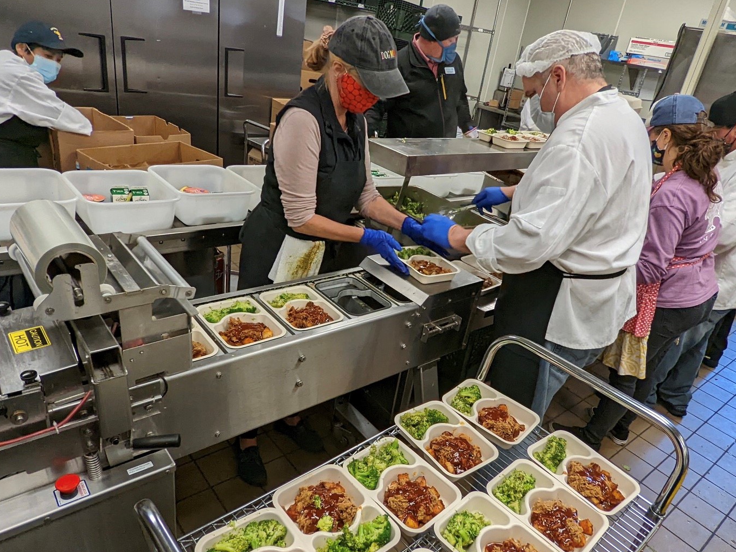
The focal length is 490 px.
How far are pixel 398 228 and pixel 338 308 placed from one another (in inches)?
24.7

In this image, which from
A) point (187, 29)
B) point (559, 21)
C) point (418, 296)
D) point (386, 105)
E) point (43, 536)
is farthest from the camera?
point (559, 21)

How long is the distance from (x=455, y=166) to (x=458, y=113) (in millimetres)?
1906

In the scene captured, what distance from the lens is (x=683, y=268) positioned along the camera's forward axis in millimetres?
2568

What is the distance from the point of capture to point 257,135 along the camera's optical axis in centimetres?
546

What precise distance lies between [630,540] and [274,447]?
176 cm

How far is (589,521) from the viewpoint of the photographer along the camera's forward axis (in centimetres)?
150

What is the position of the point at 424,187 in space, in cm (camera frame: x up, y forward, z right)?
(54, 299, 35)

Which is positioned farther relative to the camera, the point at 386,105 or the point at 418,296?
the point at 386,105

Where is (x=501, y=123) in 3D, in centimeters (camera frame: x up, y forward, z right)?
(271, 869, 236)

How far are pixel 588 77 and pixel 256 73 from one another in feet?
14.4

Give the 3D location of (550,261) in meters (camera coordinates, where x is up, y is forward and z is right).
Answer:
(0.06, 1.95, 0.72)

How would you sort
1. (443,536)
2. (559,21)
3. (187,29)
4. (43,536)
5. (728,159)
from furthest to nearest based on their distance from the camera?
(559,21), (187,29), (728,159), (443,536), (43,536)

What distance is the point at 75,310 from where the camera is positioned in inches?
41.6

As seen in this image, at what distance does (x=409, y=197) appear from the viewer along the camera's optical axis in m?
2.84

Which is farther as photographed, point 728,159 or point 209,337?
point 728,159

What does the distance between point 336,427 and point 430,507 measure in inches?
54.6

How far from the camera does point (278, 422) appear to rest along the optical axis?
2768mm

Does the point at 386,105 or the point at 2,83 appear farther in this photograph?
the point at 386,105

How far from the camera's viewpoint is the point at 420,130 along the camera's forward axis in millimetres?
3754

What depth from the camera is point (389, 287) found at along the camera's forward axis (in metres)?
2.12

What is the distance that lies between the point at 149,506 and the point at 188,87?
16.0 feet

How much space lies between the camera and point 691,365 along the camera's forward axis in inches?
135
